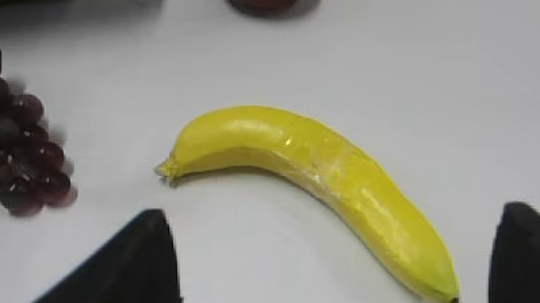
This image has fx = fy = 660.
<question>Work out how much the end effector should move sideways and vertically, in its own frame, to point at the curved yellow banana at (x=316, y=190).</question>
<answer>left: 1 cm and down: 11 cm</answer>
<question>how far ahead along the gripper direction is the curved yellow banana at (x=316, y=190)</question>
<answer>21 cm</answer>
